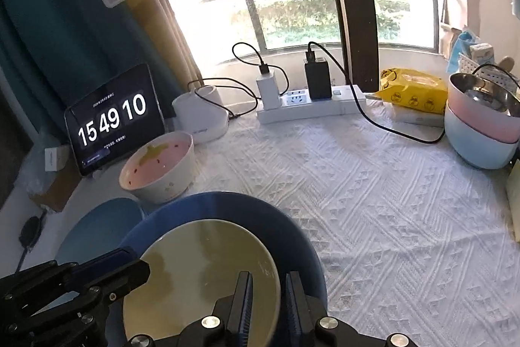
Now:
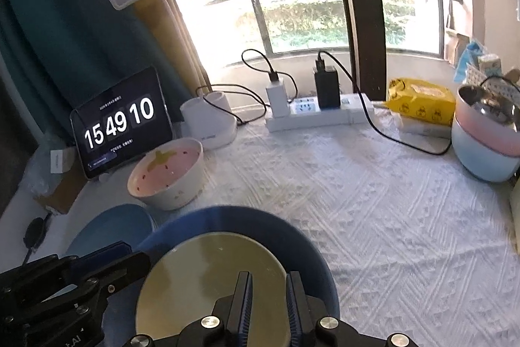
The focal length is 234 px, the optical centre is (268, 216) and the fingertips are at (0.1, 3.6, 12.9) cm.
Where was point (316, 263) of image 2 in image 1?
[308, 253]
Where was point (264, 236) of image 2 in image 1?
[255, 226]
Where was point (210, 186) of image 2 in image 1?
[201, 178]
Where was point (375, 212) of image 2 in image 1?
[368, 200]
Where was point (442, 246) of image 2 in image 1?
[437, 233]
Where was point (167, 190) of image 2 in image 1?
[158, 183]
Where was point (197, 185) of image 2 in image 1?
[188, 177]
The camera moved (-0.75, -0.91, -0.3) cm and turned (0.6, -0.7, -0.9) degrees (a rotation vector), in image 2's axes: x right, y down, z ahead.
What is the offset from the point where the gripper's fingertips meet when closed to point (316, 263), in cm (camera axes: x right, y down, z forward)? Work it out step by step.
In image 1: (308, 253)
Lens distortion: too large to triangulate
Depth ≈ 13.0 cm
Right of the camera ≈ 2.8 cm
Down from the camera ≈ 2.7 cm
Offset = (right, down, depth) − fingertips = (2.8, 2.7, 13.0) − (0.1, 3.6, 12.9) = (2.7, -0.9, 0.1) cm
Would closing now pinch that exact spot? maybe
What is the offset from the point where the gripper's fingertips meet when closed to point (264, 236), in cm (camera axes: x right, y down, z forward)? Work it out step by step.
In image 1: (255, 226)
Lens distortion: small
Corrected for the turn = (255, 226) rotated by (-0.6, 0.7, 0.9) degrees = (258, 228)
Shift in y = 228 − 236 = -8 px, too small to triangulate
Depth ≈ 16.1 cm
Right of the camera = (x − centre x) × depth / focal length = (264 − 268) × 16.1 / 234 = -0.3 cm
Down from the camera = (y − centre y) × depth / focal length = (236 − 216) × 16.1 / 234 = 1.4 cm
Offset = (right, down, depth) − fingertips = (-0.3, 1.4, 16.1) − (0.1, 3.6, 12.9) = (-0.4, -2.2, 3.2) cm
Would closing now pinch that exact spot? no
